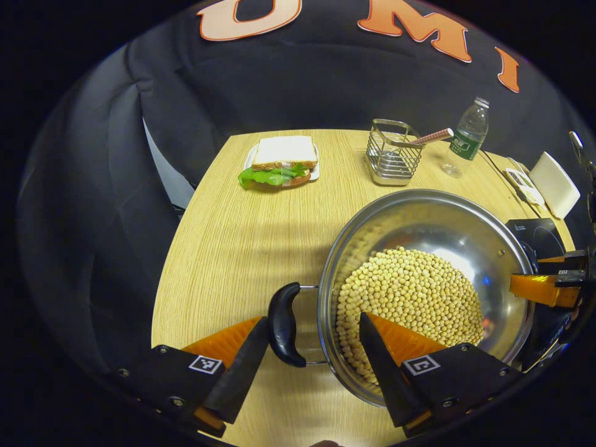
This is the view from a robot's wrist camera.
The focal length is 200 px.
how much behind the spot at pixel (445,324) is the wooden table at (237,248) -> about 10.7 cm
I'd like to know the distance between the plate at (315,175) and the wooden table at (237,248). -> about 19.6 cm
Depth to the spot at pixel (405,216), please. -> about 20.7 cm
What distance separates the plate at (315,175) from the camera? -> about 34.5 cm
